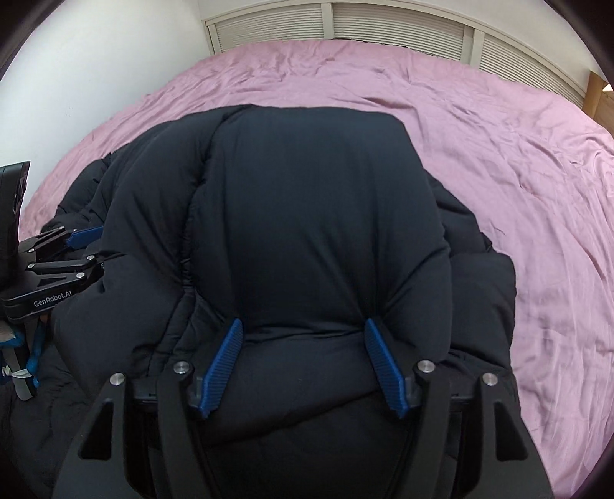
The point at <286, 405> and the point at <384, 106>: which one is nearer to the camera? point at <286, 405>
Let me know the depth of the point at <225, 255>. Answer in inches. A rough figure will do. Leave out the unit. 4
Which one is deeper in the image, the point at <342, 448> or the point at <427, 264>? point at <427, 264>
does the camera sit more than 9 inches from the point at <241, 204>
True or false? false
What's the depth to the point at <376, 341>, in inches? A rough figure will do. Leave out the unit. 3
